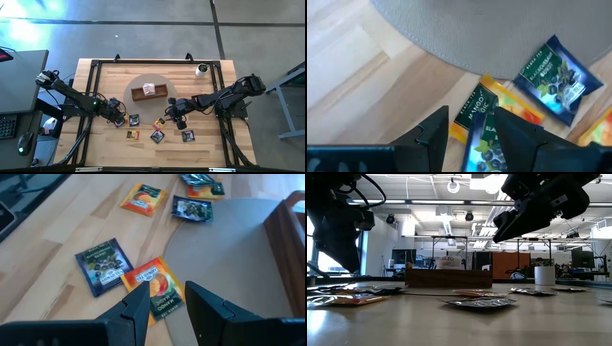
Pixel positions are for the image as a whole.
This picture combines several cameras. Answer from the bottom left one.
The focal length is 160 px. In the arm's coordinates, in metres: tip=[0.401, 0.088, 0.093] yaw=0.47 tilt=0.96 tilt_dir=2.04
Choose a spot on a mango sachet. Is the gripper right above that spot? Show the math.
Mango sachet: pixel (153, 291)
Where the gripper would land: (164, 320)
Gap right in the picture ~ -0.013 m
Gap up in the picture ~ 0.035 m
Picture right, in the arm's axes = (cos(yaw), sin(yaw)) = (cos(0.47), sin(0.47)) = (0.892, 0.453)
Picture up, in the arm's axes = (-sin(yaw), cos(yaw)) = (-0.453, 0.892)
Move = gap right * picture right + gap up * picture up = -0.013 * (0.892, 0.453) + 0.035 * (-0.453, 0.892) = (-0.027, 0.025) m
Target = tip + move = (0.401, 0.088) + (-0.027, 0.025) = (0.374, 0.113) m
Length of the move = sqrt((-0.027)**2 + 0.025**2) = 0.037 m
Lined up (within 0.02 m)? 0.037 >= 0.02, so no
